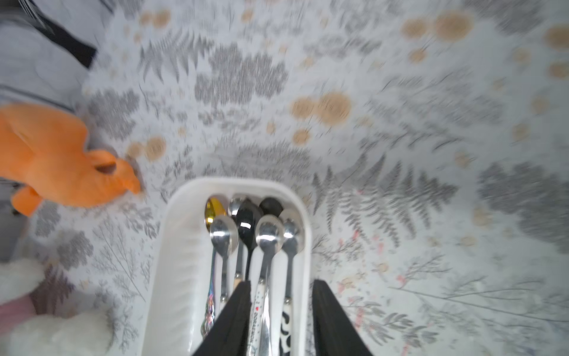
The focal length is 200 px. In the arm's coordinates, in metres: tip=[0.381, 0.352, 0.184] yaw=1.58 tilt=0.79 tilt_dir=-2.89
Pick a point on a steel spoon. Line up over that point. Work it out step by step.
Steel spoon: at (293, 245)
Where the gripper would land: (313, 263)
Offset right in the image ≈ -0.021 m
Offset up in the image ≈ 0.019 m
Image right, in the arm's axes = (cos(yaw), sin(yaw)) = (cos(1.58), sin(1.58)) = (-0.009, 1.000)
Image up, in the arm's axes = (-sin(yaw), cos(yaw)) = (-1.000, -0.009)
Move = offset right * image right + offset up * image up = -0.021 * (-0.009, 1.000) + 0.019 * (-1.000, -0.009) = (-0.019, -0.021) m
Target = tip + move = (0.381, 0.352) + (-0.019, -0.021) = (0.362, 0.331) m
Distance to move = sqrt((-0.019)^2 + (-0.021)^2) = 0.028 m
Lined up to begin with (within 0.02 m)? 0.028 >= 0.02, so no
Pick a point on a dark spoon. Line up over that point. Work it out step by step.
Dark spoon: at (249, 213)
Where the gripper would land: (313, 263)
Offset right in the image ≈ -0.072 m
Offset up in the image ≈ 0.054 m
Image right, in the arm's axes = (cos(yaw), sin(yaw)) = (cos(1.58), sin(1.58)) = (-0.009, 1.000)
Image up, in the arm's axes = (-sin(yaw), cos(yaw)) = (-1.000, -0.009)
Move = offset right * image right + offset up * image up = -0.072 * (-0.009, 1.000) + 0.054 * (-1.000, -0.009) = (-0.053, -0.072) m
Target = tip + move = (0.381, 0.352) + (-0.053, -0.072) = (0.328, 0.280) m
Distance to move = sqrt((-0.053)^2 + (-0.072)^2) = 0.089 m
Lined up to begin with (within 0.02 m)? 0.089 >= 0.02, so no
